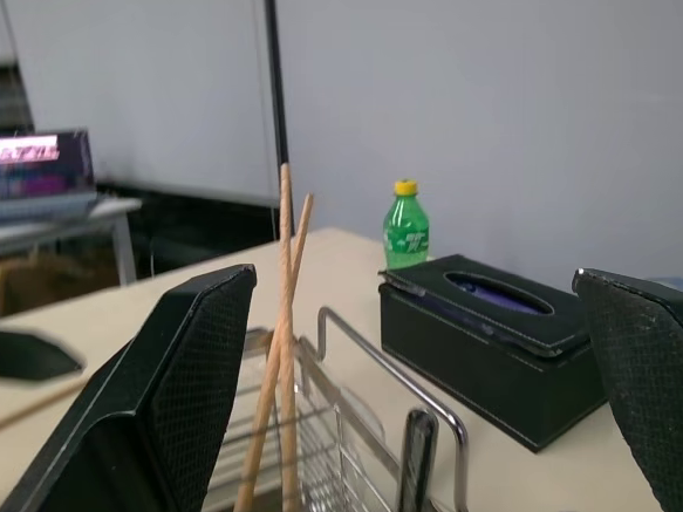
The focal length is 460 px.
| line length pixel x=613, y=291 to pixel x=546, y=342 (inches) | 12.1 |
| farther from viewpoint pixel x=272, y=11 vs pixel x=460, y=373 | pixel x=272, y=11 |
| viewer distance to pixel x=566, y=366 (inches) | 14.5 |
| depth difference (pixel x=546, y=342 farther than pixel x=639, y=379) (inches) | 11.3 |
